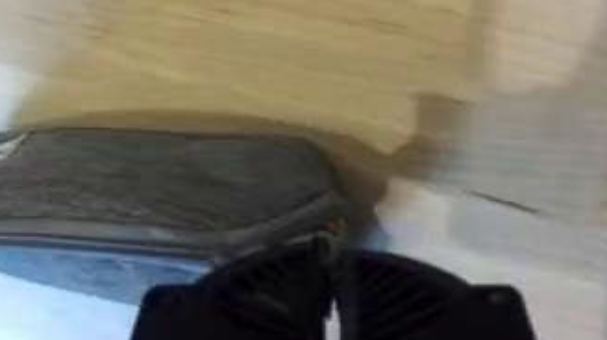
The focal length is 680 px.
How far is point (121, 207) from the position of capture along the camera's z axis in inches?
11.01

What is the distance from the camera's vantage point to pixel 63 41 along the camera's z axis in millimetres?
354

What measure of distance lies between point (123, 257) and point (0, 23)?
0.577 ft

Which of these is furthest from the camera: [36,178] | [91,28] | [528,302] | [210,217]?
[91,28]

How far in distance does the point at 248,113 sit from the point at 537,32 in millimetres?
133

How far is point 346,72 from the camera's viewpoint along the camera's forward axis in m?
0.291

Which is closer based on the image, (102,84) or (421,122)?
(421,122)

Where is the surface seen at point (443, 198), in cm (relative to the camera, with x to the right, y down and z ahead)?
(6.0, 1.2, 28.9)

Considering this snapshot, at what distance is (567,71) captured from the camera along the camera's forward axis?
25.3 cm

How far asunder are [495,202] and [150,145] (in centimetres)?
16.1

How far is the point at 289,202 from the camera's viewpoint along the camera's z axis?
0.269 metres

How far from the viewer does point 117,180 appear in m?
0.301

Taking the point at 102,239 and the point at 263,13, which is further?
the point at 263,13

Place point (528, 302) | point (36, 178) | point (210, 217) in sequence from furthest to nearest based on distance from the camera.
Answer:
point (36, 178)
point (528, 302)
point (210, 217)

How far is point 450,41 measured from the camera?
269 mm

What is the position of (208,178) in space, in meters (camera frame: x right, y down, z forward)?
(-0.040, 0.004, 0.289)

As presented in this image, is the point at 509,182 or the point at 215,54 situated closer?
the point at 509,182

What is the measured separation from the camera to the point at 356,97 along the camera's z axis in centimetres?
29.3

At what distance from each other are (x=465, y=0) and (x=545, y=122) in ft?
0.185

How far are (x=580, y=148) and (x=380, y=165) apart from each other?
0.271ft

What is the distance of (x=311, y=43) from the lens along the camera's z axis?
0.294 metres

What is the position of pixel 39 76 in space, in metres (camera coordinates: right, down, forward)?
(-0.140, -0.050, 0.368)

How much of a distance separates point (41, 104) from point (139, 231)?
149mm
